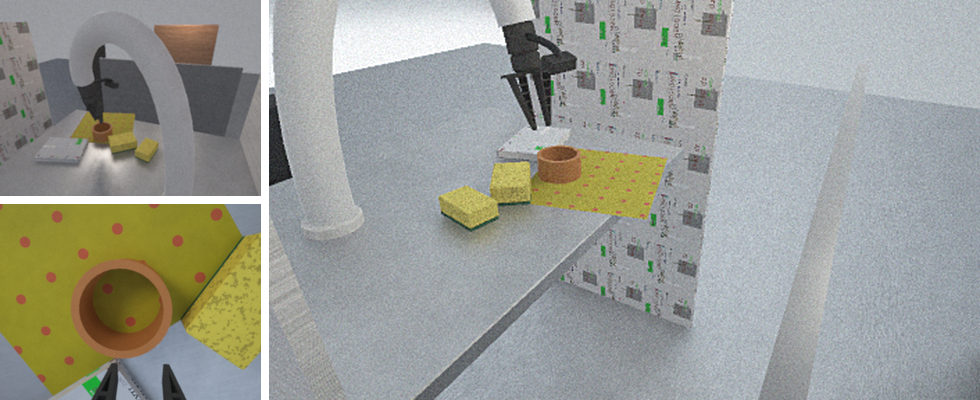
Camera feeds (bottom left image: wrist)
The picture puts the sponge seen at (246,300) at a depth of 186 mm.
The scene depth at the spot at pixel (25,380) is 271 mm.
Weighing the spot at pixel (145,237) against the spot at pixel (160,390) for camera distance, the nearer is the spot at pixel (145,237).
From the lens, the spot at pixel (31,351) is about 261 mm away.
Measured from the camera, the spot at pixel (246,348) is 196 mm away.
